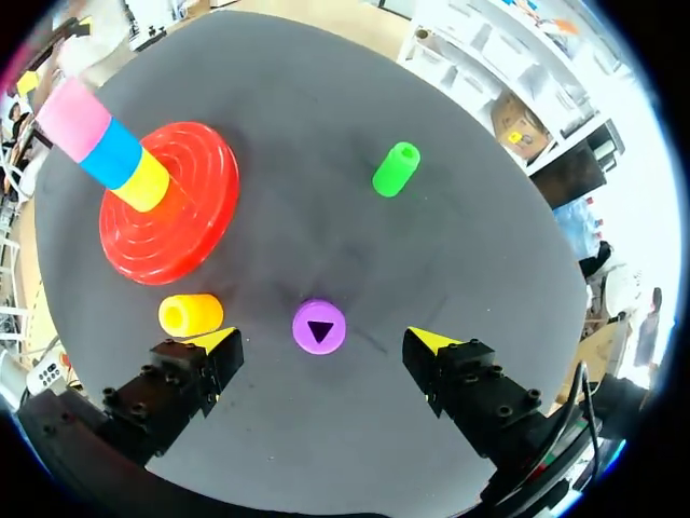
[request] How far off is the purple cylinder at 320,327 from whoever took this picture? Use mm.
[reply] Estimated at 128 mm.
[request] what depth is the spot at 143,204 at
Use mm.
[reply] Around 143 mm.
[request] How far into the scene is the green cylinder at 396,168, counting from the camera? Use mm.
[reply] I'd estimate 167 mm.
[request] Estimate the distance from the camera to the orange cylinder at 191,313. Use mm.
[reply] Depth: 121 mm.
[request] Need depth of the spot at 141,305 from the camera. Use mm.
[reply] Somewhere near 159 mm.
